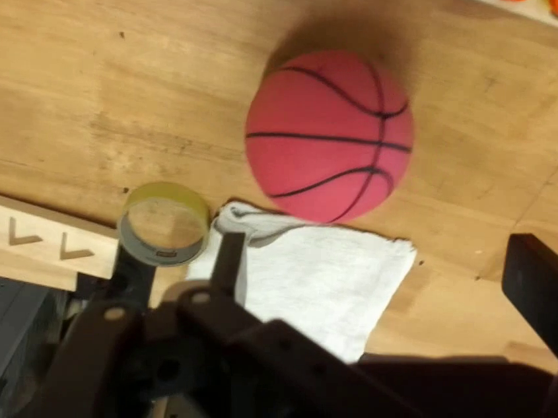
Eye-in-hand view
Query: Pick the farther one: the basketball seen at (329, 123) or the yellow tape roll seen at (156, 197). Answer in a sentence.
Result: Given the basketball seen at (329, 123) and the yellow tape roll seen at (156, 197), the farther one from the lens is the yellow tape roll.
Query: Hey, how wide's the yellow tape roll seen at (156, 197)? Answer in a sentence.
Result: The real-world width of the yellow tape roll seen at (156, 197) is close to 8.5 cm.
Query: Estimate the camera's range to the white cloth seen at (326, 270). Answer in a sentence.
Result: The distance from the camera to the white cloth seen at (326, 270) comes out to 48.7 cm.
